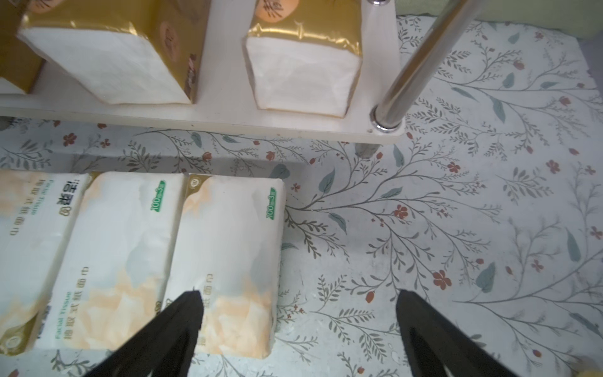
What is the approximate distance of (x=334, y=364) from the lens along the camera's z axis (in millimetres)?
203

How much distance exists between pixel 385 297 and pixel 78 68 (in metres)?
0.329

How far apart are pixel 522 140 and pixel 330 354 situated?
0.344 meters

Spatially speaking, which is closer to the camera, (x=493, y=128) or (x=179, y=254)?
(x=179, y=254)

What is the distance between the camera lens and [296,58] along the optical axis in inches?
5.77

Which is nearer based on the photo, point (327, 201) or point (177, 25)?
point (177, 25)

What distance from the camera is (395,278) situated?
0.226 metres

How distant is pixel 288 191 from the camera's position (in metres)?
0.252

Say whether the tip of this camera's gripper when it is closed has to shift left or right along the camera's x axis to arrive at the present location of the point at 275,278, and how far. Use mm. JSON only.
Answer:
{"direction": "left", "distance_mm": 21}

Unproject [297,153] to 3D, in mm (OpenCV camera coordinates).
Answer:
(-1, -37, 266)

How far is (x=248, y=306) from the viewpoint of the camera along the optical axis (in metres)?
0.163

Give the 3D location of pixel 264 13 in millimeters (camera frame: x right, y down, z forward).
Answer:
(-21, -100, 132)

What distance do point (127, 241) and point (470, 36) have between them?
1.675ft

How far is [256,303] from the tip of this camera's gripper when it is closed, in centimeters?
8.4

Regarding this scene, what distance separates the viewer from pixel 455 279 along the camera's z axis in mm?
227

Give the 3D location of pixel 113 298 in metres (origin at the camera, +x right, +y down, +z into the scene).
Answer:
(-0.143, 0.082, 0.163)

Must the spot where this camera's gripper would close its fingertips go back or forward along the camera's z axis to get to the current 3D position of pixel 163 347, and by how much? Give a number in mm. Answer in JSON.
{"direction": "back", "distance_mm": 23}

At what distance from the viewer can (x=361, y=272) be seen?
0.746 feet

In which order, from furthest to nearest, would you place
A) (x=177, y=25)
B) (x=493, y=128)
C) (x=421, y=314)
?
1. (x=493, y=128)
2. (x=177, y=25)
3. (x=421, y=314)

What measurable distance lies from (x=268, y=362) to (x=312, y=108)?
22.8 centimetres

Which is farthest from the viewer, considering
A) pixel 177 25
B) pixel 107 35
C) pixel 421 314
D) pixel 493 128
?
pixel 493 128

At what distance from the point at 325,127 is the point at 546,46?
0.407 meters

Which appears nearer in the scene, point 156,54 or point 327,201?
point 156,54

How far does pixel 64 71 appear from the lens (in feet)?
0.537

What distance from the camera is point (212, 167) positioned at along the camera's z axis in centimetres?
25.8

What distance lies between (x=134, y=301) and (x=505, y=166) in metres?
0.416

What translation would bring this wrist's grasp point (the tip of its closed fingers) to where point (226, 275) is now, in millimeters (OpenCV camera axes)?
(-58, 16, 73)
